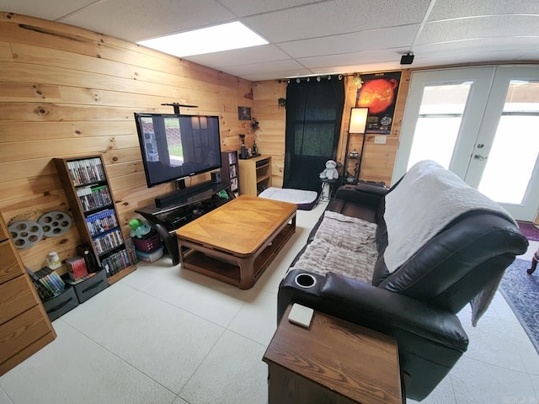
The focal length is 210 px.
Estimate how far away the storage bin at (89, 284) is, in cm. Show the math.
Edge pixels: (76, 294), (107, 277)
Physical span ≈ 30.1 cm
Apparent span = √((107 − 76)² + (294 − 277)²) = 35 px
Distance = focal length × physical span / apparent span = 210 × 30.1 / 35 = 180.6 cm
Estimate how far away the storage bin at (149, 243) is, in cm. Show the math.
Edge pixels: (134, 246), (161, 239)
Physical span ≈ 29.3 cm
Apparent span = √((161 − 134)² + (246 − 239)²) = 28 px
Distance = focal length × physical span / apparent span = 210 × 29.3 / 28 = 219.8 cm
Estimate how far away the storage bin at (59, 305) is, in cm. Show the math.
Edge pixels: (46, 313), (75, 293)
Physical span ≈ 26.6 cm
Apparent span = √((75 − 46)² + (313 − 293)²) = 35 px
Distance = focal length × physical span / apparent span = 210 × 26.6 / 35 = 159.6 cm
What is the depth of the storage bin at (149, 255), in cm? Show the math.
Edge pixels: (136, 257), (163, 254)
Physical span ≈ 28.7 cm
Apparent span = √((163 − 136)² + (257 − 254)²) = 27 px
Distance = focal length × physical span / apparent span = 210 × 28.7 / 27 = 223.2 cm
